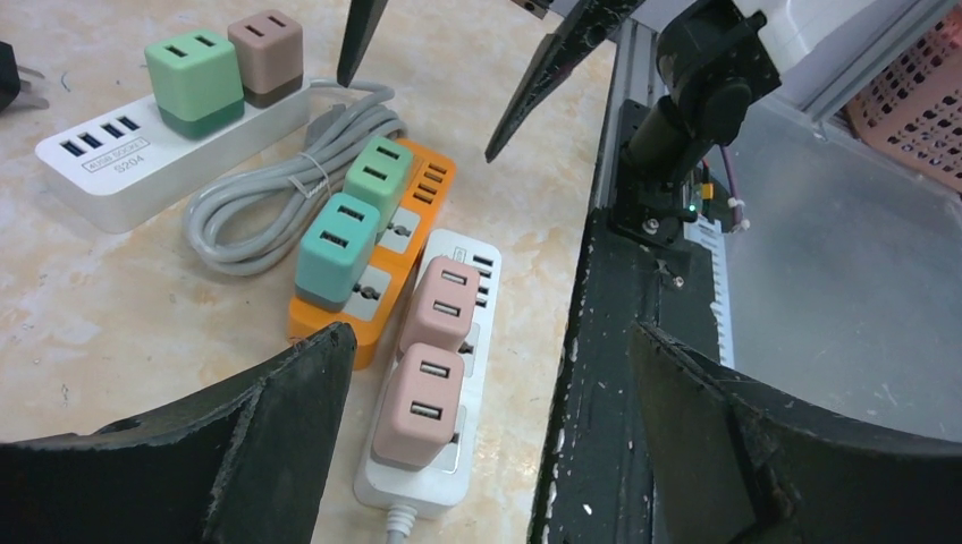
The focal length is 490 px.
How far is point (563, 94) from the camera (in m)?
0.50
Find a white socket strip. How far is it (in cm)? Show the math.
Pixel: (125, 167)
Edges: (57, 197), (308, 90)
Size in pixels = √((308 - 57)² + (197 - 90)²) = 273 px
Real size ≈ 15.5 cm
Distance = focal length × real size / size in pixels = 490 × 15.5 / 273 = 27.8 cm
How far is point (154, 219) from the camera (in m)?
0.28
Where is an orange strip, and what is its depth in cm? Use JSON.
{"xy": [432, 169], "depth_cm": 33.9}
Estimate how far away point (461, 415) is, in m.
0.24
